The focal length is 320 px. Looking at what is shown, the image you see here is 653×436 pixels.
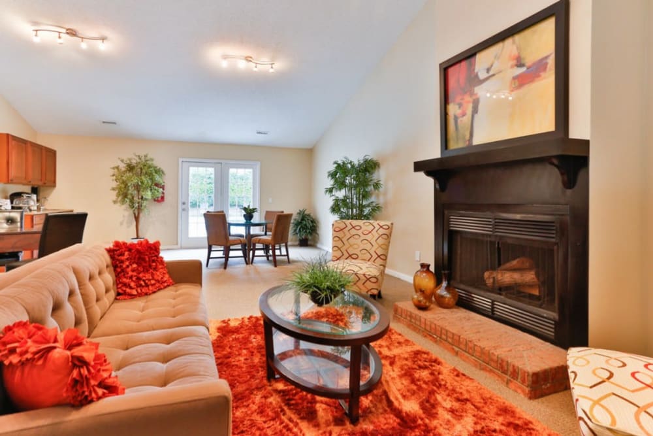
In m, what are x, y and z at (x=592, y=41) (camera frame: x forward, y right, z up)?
(1.90, 1.56, 1.03)

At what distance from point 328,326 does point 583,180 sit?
5.77ft

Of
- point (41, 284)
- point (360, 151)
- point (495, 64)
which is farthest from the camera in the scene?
point (360, 151)

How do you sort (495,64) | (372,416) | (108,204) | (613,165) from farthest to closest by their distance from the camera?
(108,204) → (495,64) → (613,165) → (372,416)

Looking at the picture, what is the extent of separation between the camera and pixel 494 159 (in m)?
2.31

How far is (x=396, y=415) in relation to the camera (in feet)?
5.26

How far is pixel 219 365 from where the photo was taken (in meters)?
2.06

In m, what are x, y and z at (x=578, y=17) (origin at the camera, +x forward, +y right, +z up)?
(1.96, 1.53, 1.21)

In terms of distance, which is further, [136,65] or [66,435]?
[136,65]

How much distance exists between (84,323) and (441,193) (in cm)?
283

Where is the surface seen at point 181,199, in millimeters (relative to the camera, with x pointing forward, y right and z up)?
(7238, -3233, 423)

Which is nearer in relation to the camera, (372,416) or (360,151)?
(372,416)

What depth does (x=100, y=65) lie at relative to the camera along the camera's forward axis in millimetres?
4523

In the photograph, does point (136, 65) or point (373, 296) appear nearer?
point (373, 296)

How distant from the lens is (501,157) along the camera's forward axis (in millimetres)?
2260

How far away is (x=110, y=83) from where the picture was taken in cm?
494

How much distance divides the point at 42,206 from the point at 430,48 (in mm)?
7342

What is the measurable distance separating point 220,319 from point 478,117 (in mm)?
2806

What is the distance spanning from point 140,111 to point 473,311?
20.0ft

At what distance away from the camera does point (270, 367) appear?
1.87m

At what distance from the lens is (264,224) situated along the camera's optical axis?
5.80 meters

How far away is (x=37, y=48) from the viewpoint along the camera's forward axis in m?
4.12

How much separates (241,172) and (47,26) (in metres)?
4.32
